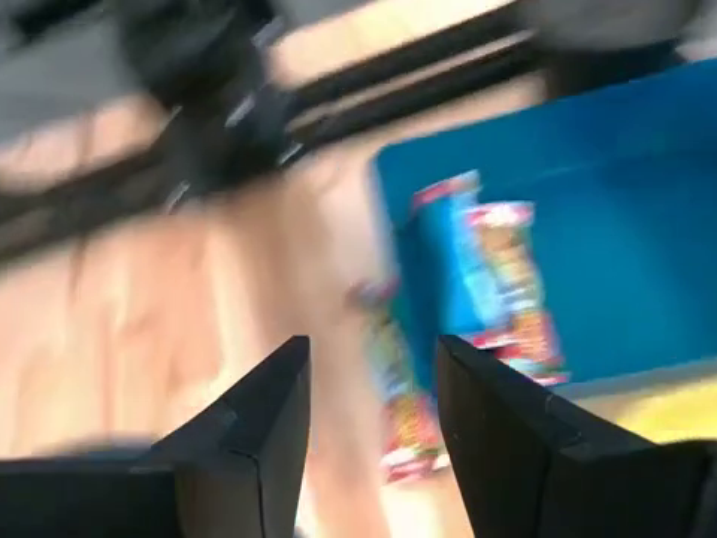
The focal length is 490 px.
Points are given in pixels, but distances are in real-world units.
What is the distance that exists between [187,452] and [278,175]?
403 mm

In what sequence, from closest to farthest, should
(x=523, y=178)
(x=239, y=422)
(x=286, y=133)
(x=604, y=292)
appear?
1. (x=239, y=422)
2. (x=604, y=292)
3. (x=523, y=178)
4. (x=286, y=133)

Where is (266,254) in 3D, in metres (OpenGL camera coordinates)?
(-0.077, 0.012, -0.400)

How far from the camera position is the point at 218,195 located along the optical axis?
441 mm

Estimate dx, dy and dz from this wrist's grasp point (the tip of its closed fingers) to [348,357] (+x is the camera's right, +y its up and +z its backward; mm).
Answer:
(-10, -44, -231)

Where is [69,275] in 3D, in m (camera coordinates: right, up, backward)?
(-0.269, -0.006, -0.431)

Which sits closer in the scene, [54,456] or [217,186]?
[54,456]

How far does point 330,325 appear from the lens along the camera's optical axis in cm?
35.6

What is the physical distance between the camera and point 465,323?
1.034 ft

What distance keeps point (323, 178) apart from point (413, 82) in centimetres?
12.6

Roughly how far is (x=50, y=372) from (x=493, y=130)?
39.4cm

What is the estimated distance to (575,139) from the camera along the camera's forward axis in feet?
1.166

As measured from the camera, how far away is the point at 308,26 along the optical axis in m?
0.551

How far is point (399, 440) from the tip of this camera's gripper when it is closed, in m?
0.217

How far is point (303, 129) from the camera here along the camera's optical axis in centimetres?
44.4

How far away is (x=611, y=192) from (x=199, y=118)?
325 mm

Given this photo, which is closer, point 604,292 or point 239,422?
point 239,422

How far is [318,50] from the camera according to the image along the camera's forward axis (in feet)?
1.714

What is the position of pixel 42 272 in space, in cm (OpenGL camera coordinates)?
(-30.2, -0.3, -44.0)

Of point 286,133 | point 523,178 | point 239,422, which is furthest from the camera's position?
point 286,133

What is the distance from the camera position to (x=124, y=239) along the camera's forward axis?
1.445 ft

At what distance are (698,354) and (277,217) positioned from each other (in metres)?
0.312

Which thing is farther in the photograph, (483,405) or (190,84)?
(190,84)

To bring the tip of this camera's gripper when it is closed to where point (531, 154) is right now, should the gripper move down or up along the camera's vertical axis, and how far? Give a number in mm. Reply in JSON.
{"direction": "up", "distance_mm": 102}

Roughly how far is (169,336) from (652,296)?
1.134 feet

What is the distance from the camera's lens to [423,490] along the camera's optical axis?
0.951 ft

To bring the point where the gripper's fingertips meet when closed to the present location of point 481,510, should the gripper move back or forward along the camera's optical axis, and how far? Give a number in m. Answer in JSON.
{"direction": "back", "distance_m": 0.030}
